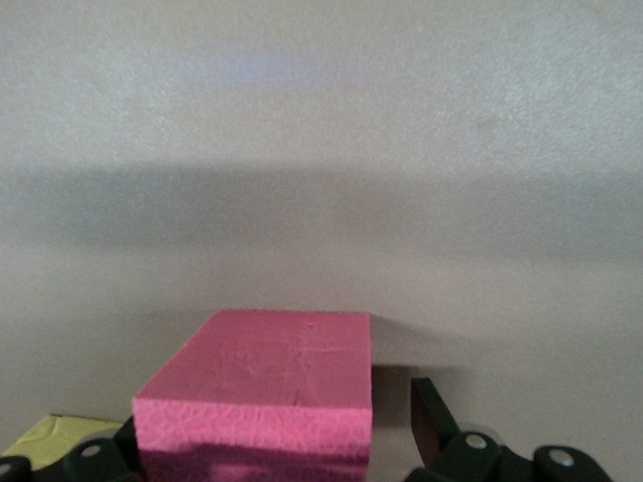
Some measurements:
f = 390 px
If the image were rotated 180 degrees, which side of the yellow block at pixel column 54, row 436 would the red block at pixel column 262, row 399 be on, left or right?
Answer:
Left
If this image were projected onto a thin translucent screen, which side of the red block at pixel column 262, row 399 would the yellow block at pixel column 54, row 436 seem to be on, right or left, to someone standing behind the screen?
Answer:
Right
